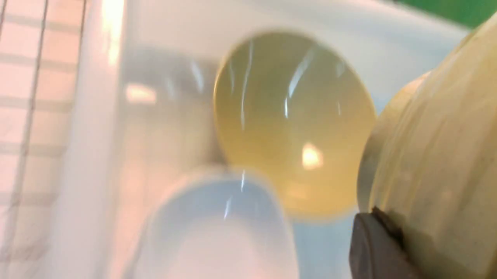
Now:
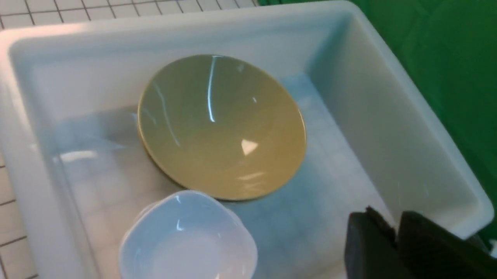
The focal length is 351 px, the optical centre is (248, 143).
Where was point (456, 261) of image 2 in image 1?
on the gripper
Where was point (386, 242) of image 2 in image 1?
on the gripper
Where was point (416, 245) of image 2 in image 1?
on the gripper
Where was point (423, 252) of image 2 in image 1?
on the gripper
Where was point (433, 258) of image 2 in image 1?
on the gripper
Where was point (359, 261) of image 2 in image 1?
on the gripper
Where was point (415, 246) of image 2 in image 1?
on the gripper
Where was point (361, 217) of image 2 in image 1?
on the gripper
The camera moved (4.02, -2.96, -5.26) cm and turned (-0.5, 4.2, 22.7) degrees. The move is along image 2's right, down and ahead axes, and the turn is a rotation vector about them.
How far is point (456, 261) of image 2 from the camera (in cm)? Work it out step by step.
In image 1: it moves with the camera, so can't triangulate
Depth by eye ≈ 9.2 cm
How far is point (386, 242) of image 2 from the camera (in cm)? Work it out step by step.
In image 1: it moves with the camera, so can't triangulate
Depth by eye ≈ 9.7 cm
